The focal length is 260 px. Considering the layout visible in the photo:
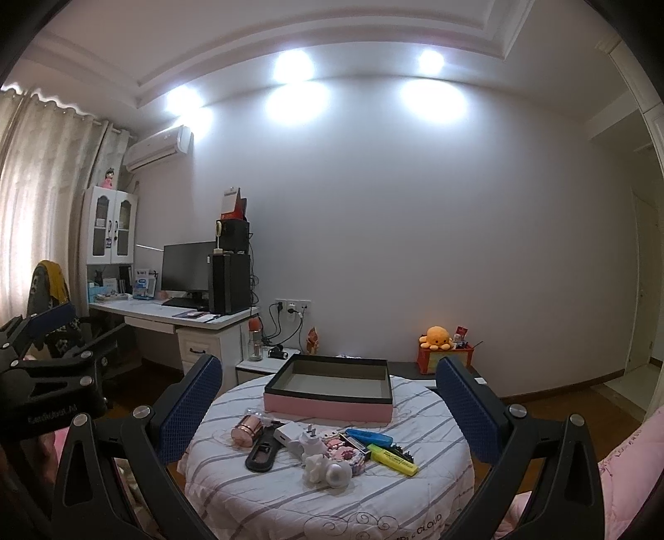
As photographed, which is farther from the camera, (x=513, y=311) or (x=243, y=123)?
(x=243, y=123)

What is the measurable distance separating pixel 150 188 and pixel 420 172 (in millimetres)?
2382

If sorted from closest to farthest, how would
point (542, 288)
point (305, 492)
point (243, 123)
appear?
point (305, 492) < point (542, 288) < point (243, 123)

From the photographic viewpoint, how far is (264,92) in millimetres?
1677

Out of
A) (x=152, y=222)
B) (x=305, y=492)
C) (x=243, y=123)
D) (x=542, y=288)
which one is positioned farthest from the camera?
(x=152, y=222)

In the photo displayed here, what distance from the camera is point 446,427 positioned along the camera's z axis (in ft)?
1.419

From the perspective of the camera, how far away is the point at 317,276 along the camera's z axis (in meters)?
1.687

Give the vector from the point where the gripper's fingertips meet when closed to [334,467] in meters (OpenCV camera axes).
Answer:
(0.010, 0.229, 0.176)

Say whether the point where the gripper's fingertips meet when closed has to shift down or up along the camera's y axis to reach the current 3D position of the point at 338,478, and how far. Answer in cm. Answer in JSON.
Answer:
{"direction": "down", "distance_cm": 24.5}

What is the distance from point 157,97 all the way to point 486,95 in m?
2.841

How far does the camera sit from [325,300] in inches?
66.51

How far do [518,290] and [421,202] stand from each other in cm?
94.6

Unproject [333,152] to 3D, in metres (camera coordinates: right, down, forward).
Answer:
(0.048, -0.919, 1.614)

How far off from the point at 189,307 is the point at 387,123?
189.2 centimetres

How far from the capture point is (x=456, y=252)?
4.989ft

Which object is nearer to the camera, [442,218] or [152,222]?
[442,218]

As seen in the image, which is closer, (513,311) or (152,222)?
(513,311)

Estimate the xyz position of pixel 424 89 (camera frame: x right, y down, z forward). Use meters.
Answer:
(0.759, -1.512, 1.455)

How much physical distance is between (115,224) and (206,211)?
102.1 centimetres

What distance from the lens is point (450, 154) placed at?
1474mm

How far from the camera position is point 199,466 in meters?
0.312

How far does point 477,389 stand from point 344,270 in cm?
158.2

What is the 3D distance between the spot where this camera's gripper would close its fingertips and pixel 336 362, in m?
0.630

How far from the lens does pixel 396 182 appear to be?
155.6 centimetres

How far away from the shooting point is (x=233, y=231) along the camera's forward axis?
148.1 cm

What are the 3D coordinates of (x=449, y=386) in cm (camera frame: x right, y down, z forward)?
(5.2, 4.3, 9.4)

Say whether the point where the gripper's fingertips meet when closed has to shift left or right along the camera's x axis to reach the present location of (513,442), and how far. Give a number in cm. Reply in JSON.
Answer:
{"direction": "right", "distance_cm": 5.3}
